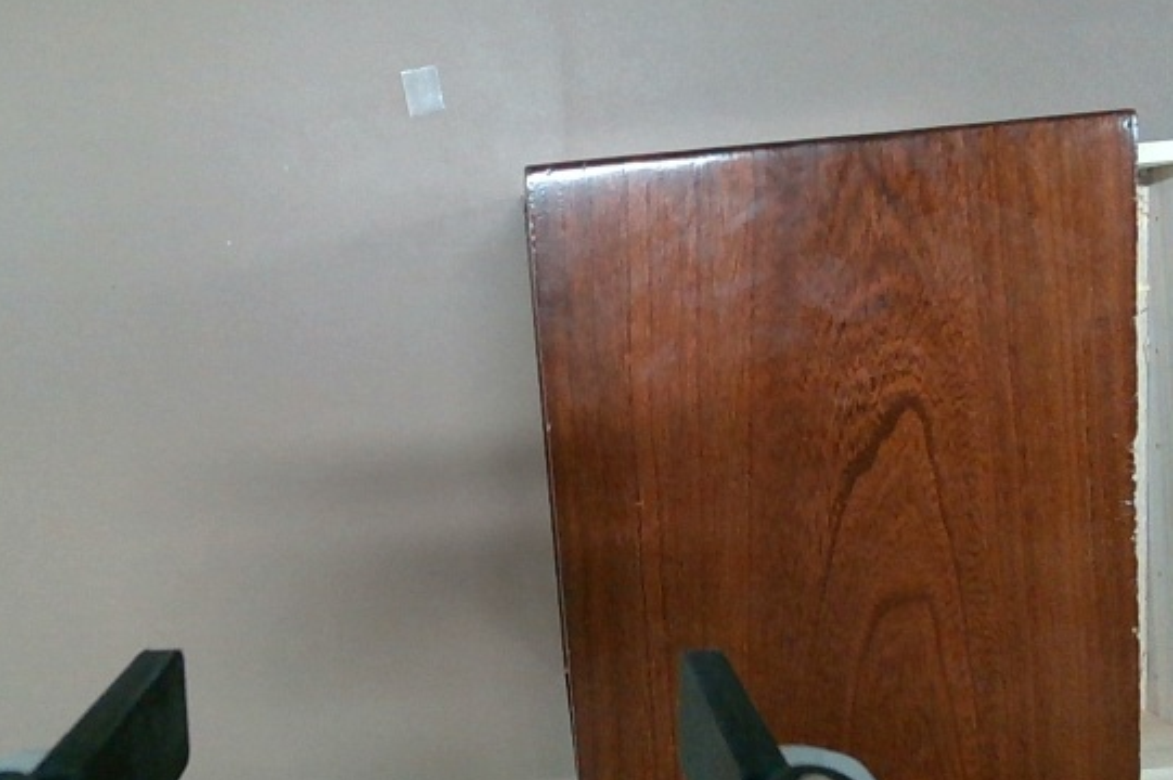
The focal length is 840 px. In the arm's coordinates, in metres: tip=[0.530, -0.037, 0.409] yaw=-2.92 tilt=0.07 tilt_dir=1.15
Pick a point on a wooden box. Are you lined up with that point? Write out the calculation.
Wooden box: at (848, 492)
Going straight down, the gripper lands at: (496, 354)
Error right in the picture ≈ 0.162 m
Error up in the picture ≈ -0.031 m
Picture right, in the arm's axes = (cos(yaw), sin(yaw)) = (cos(-2.92), sin(-2.92)) = (-0.976, -0.220)
Picture up, in the arm's axes = (-sin(yaw), cos(yaw)) = (0.220, -0.976)
Move = error right × picture right + error up × picture up = 0.162 × (-0.976, -0.220) + (-0.031) × (0.220, -0.976) = (-0.165, -0.005) m
New position = tip + move = (0.530, -0.037) + (-0.165, -0.005) = (0.365, -0.042) m
Distance to move = √((-0.165)² + (-0.005)²) = 0.165 m
Lined up (within 0.02 m)? 0.165 ≥ 0.02, so no
